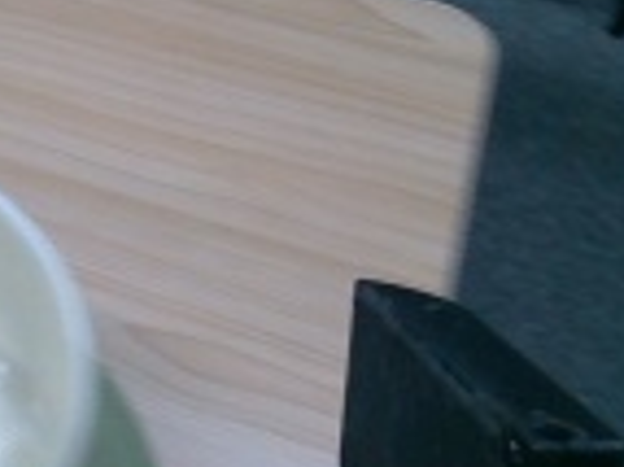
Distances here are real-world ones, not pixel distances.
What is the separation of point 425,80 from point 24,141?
0.472ft

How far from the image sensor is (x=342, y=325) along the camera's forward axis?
272 millimetres

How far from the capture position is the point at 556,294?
121.3cm

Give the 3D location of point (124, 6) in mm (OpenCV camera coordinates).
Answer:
(-70, -85, 351)

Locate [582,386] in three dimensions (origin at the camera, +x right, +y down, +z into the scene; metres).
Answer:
(0.284, 0.169, 1.132)

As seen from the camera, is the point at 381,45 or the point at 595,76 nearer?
the point at 381,45

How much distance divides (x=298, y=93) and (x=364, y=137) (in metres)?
0.03

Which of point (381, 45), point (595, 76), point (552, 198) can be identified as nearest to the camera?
point (381, 45)

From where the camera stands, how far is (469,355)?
0.287ft

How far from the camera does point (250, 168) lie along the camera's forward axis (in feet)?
1.00

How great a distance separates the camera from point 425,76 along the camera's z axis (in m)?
0.36

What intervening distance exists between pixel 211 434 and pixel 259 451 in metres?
0.01

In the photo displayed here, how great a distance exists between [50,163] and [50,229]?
2.8 centimetres

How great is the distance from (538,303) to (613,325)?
0.272ft

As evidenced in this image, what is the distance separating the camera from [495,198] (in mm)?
1302

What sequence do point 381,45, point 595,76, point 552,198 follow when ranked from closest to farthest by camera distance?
point 381,45, point 552,198, point 595,76

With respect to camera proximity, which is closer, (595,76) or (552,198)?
(552,198)

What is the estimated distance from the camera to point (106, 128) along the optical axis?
1.001 ft

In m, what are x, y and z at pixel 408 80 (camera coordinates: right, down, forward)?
(0.031, -0.053, 0.353)

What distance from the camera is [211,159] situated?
1.003 ft

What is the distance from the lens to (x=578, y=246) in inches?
50.22

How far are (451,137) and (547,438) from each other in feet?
0.87
